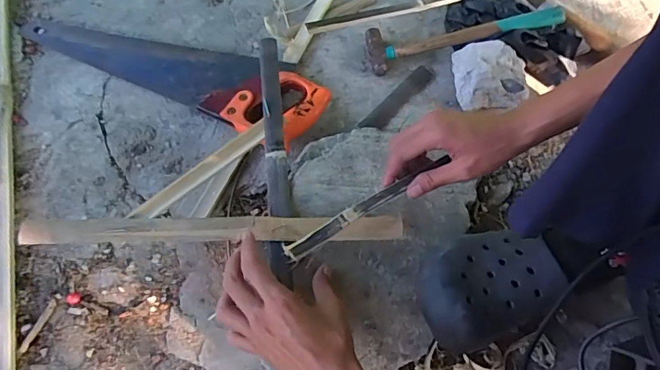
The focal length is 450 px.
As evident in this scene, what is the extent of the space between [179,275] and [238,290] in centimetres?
18.1

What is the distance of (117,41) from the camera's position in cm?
72.9

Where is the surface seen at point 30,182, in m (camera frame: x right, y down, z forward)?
(-0.425, -0.003, 0.657)

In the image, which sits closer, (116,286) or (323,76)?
(116,286)

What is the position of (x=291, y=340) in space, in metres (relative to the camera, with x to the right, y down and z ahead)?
(-0.034, 0.139, 0.405)

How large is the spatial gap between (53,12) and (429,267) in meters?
0.748

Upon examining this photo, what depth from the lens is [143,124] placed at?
2.196 feet

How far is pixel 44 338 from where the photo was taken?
56.6cm

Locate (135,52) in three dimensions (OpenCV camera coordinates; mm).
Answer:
(-301, -206, 709)

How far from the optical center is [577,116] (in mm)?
445

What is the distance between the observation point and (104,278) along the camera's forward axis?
1.930 feet

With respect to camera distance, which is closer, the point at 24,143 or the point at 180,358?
the point at 180,358

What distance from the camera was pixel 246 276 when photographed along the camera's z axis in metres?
0.433

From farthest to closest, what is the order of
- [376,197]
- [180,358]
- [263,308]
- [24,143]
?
[24,143]
[180,358]
[376,197]
[263,308]

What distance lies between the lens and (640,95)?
0.271 metres

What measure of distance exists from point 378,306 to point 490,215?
0.708 feet

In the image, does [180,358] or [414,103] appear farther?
[414,103]

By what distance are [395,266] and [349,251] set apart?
0.187ft

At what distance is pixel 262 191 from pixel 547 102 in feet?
1.203

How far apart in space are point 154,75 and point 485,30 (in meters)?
0.494

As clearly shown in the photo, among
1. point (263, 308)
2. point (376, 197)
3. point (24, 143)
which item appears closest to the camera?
point (263, 308)

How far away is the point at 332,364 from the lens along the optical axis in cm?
38.9

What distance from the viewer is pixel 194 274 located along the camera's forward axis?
0.583 m
